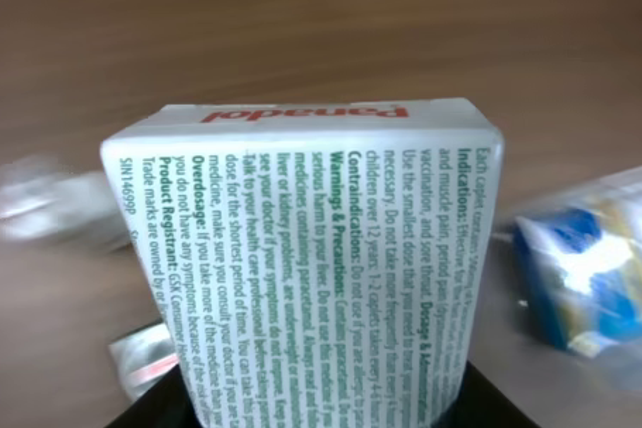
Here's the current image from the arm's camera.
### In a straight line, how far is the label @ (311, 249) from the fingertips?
0.04 metres

